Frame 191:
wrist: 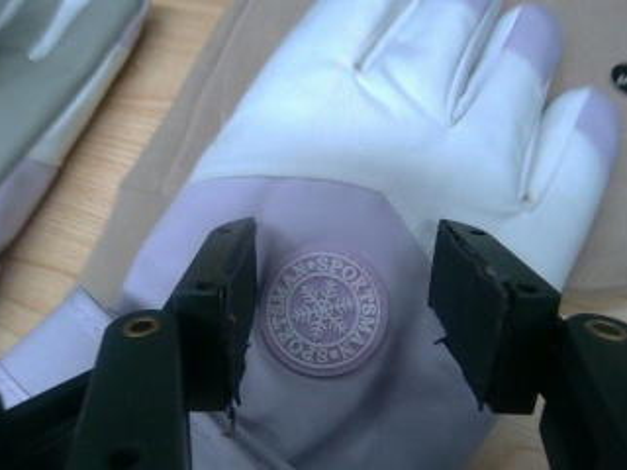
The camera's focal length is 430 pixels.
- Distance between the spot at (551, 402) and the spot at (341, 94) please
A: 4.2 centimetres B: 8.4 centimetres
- B
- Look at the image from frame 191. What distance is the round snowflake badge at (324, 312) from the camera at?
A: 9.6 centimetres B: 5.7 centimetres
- A
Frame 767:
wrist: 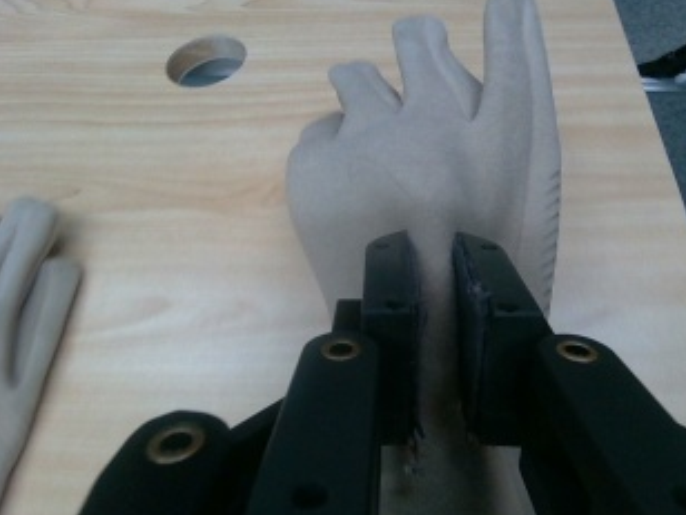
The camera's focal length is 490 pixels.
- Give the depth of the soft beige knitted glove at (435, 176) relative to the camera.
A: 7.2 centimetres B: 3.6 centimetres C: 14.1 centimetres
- C
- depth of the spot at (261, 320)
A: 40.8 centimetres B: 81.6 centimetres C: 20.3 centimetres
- C
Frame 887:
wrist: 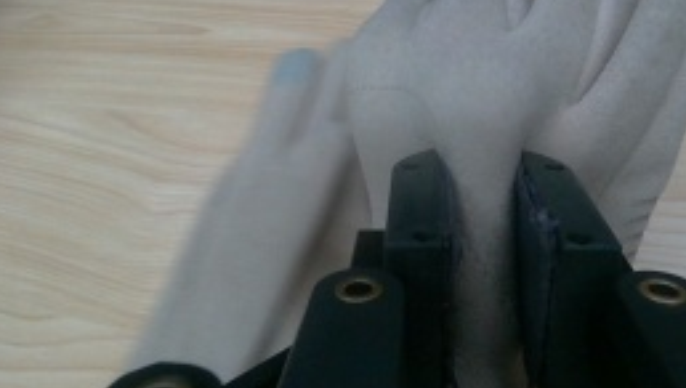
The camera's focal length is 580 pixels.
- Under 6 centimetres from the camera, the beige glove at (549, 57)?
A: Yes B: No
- B
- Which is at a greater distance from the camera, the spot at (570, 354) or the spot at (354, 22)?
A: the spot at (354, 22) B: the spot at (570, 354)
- A
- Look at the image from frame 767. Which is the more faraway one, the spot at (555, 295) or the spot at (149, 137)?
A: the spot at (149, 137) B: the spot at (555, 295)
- A
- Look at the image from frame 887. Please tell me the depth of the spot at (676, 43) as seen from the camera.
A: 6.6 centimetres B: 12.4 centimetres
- B
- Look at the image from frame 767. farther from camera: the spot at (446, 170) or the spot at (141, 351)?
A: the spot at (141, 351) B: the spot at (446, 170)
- A
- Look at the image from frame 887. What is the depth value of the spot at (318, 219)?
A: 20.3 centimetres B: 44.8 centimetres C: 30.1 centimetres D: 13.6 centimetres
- A
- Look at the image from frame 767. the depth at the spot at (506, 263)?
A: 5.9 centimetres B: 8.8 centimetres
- B
